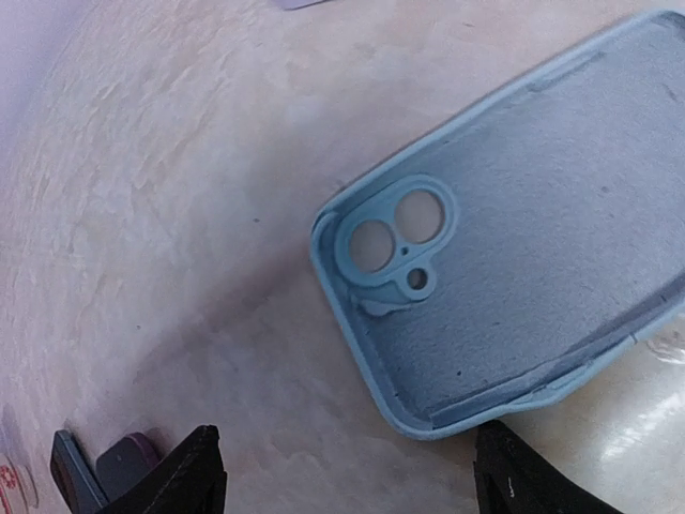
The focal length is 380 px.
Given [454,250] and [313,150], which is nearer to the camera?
[454,250]

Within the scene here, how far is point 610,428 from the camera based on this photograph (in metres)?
0.080

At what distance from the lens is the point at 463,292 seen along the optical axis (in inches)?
4.11

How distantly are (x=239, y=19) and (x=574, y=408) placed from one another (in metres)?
0.216

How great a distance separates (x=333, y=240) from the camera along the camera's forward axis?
123 mm

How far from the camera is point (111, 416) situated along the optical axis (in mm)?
178

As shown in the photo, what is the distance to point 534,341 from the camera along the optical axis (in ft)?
0.308

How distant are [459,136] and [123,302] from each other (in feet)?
0.584

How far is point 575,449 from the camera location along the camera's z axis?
0.276ft

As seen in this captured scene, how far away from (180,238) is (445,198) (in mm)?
116

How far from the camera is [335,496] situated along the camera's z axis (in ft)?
0.376

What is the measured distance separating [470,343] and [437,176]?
5.1cm

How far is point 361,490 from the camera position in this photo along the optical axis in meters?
0.111

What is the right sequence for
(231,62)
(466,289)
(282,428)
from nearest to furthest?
(466,289), (282,428), (231,62)

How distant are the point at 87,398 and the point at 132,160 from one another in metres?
0.153

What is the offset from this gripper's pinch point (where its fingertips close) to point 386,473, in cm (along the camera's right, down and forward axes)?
(1.3, 1.9, 1.4)

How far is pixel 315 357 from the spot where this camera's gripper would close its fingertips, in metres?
0.036

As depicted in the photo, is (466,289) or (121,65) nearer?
(466,289)

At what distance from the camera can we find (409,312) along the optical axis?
0.111m

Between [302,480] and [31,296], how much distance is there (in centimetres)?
29.5

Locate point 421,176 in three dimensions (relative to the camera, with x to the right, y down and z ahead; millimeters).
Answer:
(24, -25, 113)

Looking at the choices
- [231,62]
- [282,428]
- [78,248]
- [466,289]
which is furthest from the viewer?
[78,248]

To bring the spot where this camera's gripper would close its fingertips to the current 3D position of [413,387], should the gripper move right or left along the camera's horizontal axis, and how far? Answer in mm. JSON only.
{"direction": "right", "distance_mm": 20}

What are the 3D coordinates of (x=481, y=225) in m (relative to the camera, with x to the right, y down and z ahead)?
(0.040, -0.009, 0.104)

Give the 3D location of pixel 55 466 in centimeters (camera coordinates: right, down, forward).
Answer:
(-22.3, 16.1, 20.0)

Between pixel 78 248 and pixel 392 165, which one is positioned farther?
pixel 78 248

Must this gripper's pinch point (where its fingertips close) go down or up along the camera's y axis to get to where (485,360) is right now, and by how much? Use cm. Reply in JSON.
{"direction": "up", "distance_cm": 2.2}
